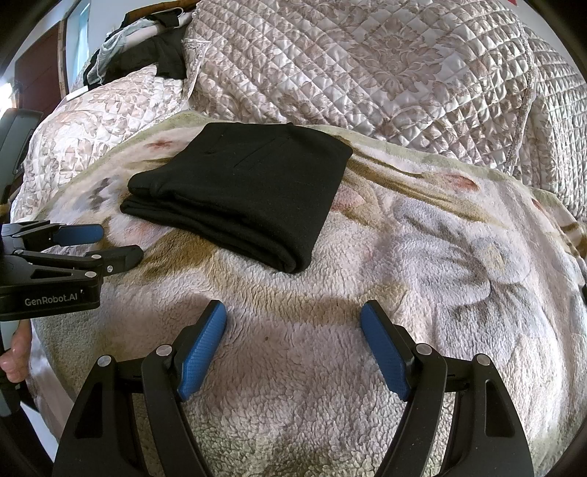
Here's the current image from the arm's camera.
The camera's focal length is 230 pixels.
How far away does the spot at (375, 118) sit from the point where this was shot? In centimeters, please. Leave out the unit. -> 36.0
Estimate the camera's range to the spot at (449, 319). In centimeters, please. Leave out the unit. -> 10.5
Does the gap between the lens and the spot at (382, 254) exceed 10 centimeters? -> yes
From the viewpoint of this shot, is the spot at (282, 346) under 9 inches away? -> yes
